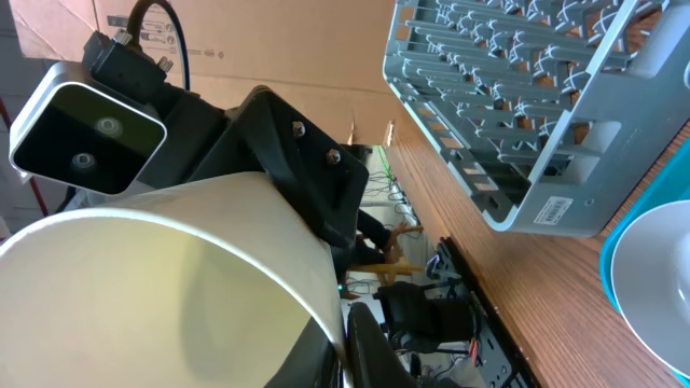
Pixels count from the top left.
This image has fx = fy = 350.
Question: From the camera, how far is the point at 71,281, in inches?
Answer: Somewhere near 3.5 inches.

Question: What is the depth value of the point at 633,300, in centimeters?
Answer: It's about 27.3 centimeters away.

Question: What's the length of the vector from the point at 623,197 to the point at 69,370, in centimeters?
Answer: Close to 40.2 centimeters.

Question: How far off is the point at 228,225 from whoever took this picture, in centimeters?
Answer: 6.8 centimeters, roughly.

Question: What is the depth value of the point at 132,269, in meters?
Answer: Close to 0.102 meters.

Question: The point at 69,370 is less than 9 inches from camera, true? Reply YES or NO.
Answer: YES.

